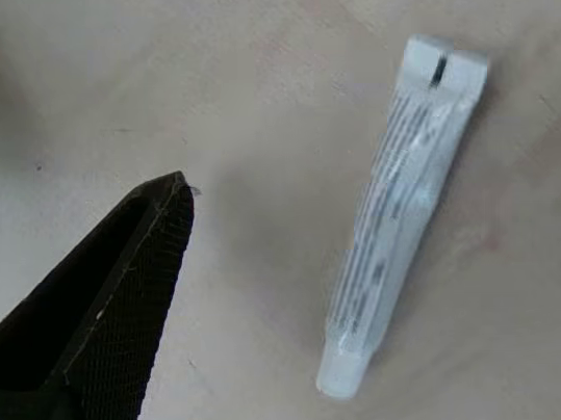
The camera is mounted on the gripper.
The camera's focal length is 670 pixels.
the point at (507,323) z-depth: 5.5 in.
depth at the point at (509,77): 4.9 in.
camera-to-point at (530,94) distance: 4.9 in.
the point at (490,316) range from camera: 5.5 in.
